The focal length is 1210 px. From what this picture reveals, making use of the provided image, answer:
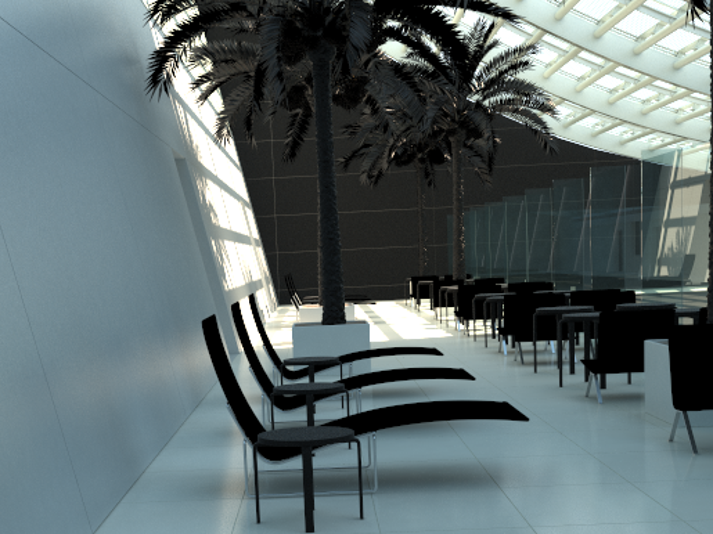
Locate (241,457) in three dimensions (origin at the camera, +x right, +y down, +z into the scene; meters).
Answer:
(-0.89, 1.47, 9.23)

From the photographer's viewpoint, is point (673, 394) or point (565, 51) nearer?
point (673, 394)

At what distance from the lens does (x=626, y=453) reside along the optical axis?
8786 millimetres

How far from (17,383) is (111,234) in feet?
14.4

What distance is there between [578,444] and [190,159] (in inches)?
502

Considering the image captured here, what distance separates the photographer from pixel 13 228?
691cm

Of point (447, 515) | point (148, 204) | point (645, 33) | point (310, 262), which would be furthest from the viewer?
point (310, 262)

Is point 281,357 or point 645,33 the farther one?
point 645,33

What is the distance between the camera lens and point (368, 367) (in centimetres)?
1554

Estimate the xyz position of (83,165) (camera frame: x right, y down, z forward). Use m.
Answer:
(-2.23, -0.82, 9.91)

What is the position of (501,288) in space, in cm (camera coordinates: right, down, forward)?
(289, 46, 2450)

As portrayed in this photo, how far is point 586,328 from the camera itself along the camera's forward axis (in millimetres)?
13537

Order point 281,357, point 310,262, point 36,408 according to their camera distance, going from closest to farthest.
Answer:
1. point 36,408
2. point 281,357
3. point 310,262

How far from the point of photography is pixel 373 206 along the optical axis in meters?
40.8

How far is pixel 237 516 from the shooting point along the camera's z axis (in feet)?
23.2

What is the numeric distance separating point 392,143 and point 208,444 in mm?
20656

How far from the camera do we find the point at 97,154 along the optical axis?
1080 cm

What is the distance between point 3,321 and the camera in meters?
6.12

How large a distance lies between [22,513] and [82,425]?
174 centimetres

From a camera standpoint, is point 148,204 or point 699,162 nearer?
point 148,204

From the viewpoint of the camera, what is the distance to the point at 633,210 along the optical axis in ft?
59.0

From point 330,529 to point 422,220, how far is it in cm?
3123

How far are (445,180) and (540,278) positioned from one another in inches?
669
